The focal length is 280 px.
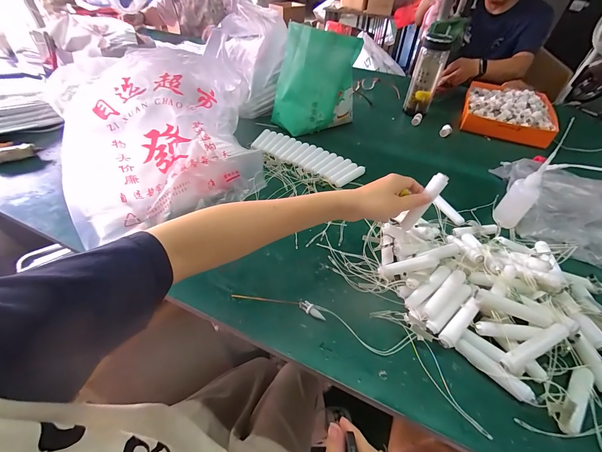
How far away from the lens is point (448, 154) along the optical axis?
724 millimetres

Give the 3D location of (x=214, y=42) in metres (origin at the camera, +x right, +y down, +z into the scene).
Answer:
(-0.252, -0.533, 0.820)

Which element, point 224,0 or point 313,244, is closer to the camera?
point 313,244

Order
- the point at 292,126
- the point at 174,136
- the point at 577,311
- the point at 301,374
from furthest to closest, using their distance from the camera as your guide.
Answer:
the point at 292,126 > the point at 301,374 > the point at 174,136 > the point at 577,311

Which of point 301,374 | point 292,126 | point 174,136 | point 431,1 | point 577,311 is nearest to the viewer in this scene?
point 577,311

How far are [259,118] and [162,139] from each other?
41.7cm

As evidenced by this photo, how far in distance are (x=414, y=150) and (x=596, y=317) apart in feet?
1.652

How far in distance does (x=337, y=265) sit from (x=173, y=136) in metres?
0.381

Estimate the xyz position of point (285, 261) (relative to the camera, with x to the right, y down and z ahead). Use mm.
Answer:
(-26, 60, 478)

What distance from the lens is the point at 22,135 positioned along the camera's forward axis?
2.339 feet

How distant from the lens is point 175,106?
517 millimetres

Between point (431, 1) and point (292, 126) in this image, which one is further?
point (431, 1)

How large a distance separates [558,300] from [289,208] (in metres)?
0.404

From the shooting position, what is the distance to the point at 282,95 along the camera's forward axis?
766 millimetres

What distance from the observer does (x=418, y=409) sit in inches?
12.84

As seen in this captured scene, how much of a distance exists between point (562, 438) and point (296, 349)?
1.011ft

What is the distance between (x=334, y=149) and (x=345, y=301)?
42.3 cm

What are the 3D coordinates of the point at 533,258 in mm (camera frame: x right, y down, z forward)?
(346, 48, 418)

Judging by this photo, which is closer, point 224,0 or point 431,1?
point 431,1

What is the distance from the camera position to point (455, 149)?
0.752 m

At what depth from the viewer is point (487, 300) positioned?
378mm

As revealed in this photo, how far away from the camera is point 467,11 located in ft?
2.703

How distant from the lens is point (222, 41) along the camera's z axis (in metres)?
0.825
